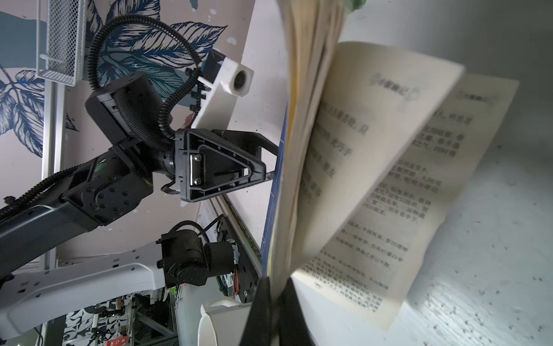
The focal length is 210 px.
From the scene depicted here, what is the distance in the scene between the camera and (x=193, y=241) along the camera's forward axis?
1.343 ft

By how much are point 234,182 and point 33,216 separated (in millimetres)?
235

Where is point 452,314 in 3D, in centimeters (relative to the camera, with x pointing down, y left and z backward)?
(10.2, -13.7, -16.9)

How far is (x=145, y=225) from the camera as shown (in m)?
0.675

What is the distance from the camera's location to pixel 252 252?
0.429 m

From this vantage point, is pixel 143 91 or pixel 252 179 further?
pixel 143 91

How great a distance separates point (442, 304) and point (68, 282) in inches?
17.89

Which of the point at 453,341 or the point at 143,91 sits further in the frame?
the point at 143,91

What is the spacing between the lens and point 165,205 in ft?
2.232

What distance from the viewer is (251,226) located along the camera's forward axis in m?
0.437

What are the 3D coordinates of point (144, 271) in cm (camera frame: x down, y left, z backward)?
(14.8, 21.3, -34.4)

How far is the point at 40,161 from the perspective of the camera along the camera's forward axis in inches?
19.29

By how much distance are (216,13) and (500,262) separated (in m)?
0.679

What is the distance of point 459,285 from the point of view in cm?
16.6

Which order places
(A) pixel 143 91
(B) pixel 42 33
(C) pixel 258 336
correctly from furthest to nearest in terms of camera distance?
(B) pixel 42 33, (A) pixel 143 91, (C) pixel 258 336

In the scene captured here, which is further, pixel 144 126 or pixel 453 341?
pixel 144 126

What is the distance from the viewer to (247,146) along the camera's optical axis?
10.52 inches

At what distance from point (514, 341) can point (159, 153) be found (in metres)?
0.348

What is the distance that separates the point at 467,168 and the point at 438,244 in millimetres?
62

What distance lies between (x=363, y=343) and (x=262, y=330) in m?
0.222

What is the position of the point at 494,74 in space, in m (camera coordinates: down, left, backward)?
(-0.069, -0.162, -0.156)

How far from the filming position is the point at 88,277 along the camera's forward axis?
316mm

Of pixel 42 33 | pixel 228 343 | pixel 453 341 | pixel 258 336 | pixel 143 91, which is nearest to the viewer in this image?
pixel 258 336
